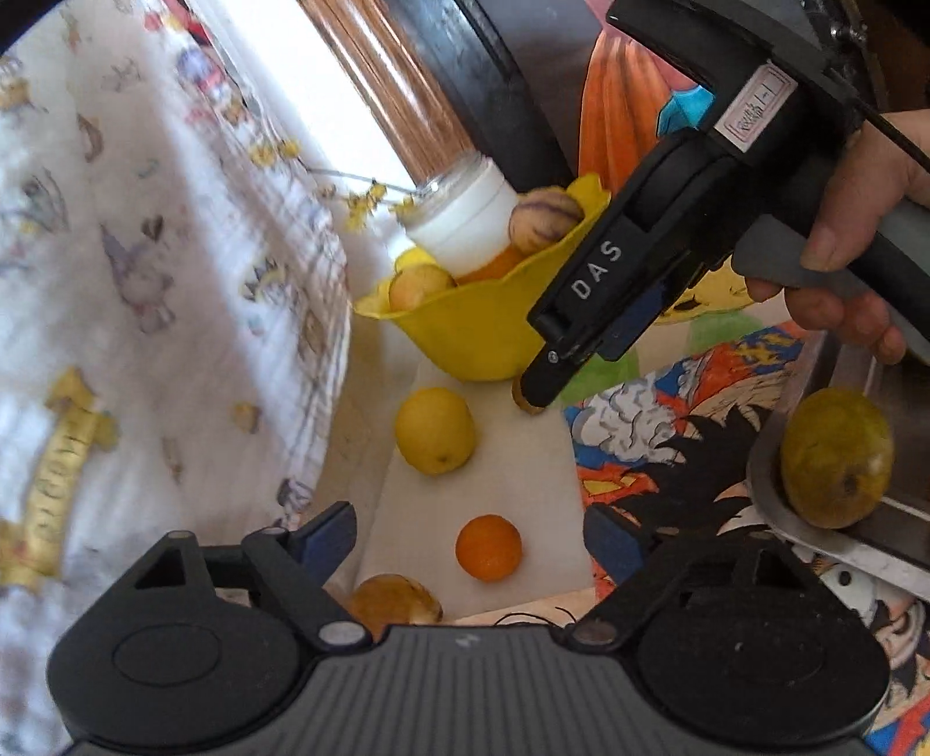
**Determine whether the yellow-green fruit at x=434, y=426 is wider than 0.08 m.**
no

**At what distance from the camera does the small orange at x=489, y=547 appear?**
0.197 m

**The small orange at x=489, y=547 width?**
0.033 m

